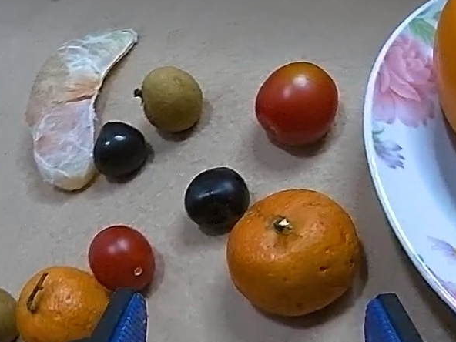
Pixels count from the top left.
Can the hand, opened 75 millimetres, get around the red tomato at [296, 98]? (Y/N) Y
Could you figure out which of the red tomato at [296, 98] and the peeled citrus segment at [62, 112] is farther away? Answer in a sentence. The peeled citrus segment is farther.
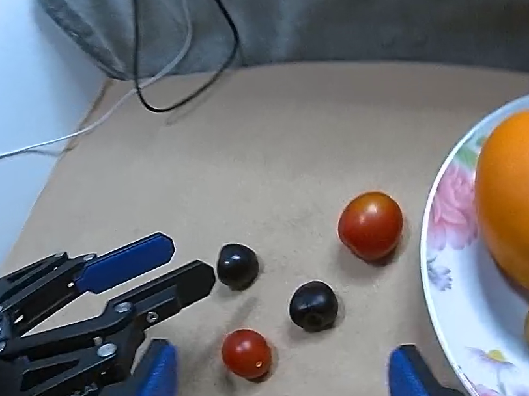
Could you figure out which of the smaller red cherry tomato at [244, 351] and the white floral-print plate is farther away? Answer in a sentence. The smaller red cherry tomato is farther.
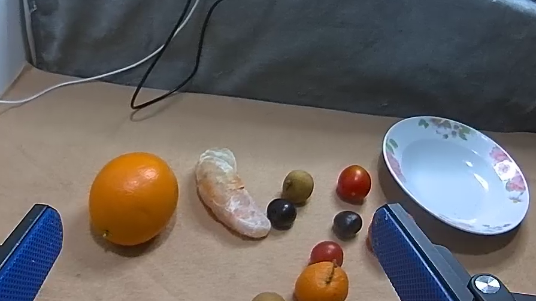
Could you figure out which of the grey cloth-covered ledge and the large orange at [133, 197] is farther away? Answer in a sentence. The grey cloth-covered ledge is farther.
